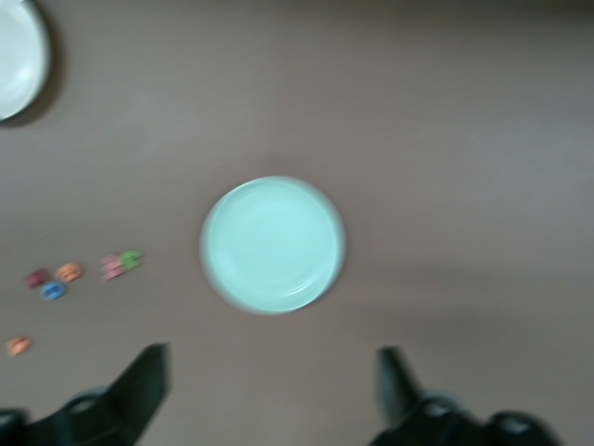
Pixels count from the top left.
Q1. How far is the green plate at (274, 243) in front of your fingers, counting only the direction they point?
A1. Approximately 376 millimetres.

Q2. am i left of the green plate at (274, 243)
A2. No.

